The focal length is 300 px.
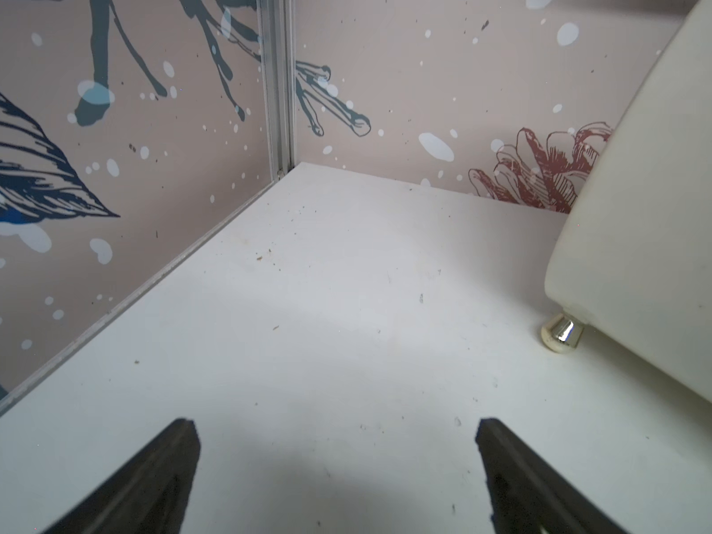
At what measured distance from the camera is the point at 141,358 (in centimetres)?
21.5

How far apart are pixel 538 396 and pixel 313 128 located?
1.607ft

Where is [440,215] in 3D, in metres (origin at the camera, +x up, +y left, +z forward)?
(0.068, -0.115, 0.420)

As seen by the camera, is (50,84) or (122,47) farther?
(122,47)

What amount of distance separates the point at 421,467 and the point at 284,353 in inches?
4.59

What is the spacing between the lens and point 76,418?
0.588 ft

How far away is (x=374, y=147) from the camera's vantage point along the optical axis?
524 mm

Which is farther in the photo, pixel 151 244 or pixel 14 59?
pixel 151 244

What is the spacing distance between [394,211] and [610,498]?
320 millimetres

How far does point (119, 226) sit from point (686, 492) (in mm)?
475

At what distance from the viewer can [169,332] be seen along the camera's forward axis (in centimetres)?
23.4

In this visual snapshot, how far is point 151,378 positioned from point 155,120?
0.25 metres

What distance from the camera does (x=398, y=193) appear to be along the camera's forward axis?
461 mm

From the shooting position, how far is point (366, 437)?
0.19 meters

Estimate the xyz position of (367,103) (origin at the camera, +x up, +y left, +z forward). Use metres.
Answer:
(0.254, -0.018, 0.492)

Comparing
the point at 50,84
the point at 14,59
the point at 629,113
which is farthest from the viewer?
the point at 50,84

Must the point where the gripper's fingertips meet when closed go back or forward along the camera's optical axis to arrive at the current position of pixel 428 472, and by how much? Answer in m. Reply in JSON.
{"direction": "forward", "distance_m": 0.085}

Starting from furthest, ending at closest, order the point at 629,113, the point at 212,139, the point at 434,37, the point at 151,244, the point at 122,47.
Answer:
the point at 434,37, the point at 212,139, the point at 151,244, the point at 122,47, the point at 629,113

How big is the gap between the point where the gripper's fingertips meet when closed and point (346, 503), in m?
0.10

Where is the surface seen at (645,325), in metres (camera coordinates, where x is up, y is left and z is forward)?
(-0.034, -0.180, 0.198)

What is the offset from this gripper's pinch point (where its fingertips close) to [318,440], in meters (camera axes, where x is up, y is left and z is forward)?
(-0.052, 0.018, 0.091)

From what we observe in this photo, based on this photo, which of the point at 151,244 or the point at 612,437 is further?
the point at 151,244

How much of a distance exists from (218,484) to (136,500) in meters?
0.12

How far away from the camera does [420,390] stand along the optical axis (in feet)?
0.72

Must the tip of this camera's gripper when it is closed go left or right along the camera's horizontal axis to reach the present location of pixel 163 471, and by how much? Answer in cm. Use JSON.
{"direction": "left", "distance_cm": 4.5}

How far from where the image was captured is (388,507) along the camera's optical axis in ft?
0.55

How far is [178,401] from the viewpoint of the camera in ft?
0.64
